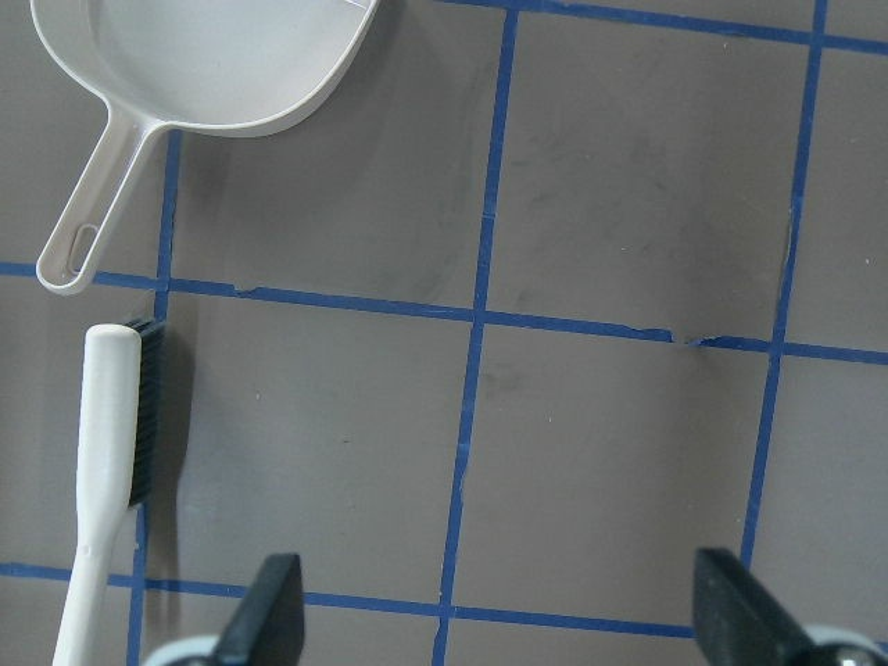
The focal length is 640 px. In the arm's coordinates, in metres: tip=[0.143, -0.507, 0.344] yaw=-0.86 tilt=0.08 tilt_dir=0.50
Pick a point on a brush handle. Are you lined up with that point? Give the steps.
Brush handle: at (113, 353)
Going straight down, the gripper lands at: (456, 402)
Error right in the image ~ -0.237 m
Error up in the image ~ 0.045 m
Image right, in the arm's axes = (cos(yaw), sin(yaw)) = (cos(-0.86), sin(-0.86)) = (0.652, -0.758)
Image up, in the arm's axes = (-sin(yaw), cos(yaw)) = (0.758, 0.652)
Move = error right * image right + error up * image up = -0.237 * (0.652, -0.758) + 0.045 * (0.758, 0.652) = (-0.120, 0.209) m
Goal = tip + move = (0.143, -0.507) + (-0.120, 0.209) = (0.023, -0.298) m
Length of the move = sqrt((-0.120)**2 + 0.209**2) = 0.241 m
Lined up (within 0.02 m)? 0.241 >= 0.02, so no
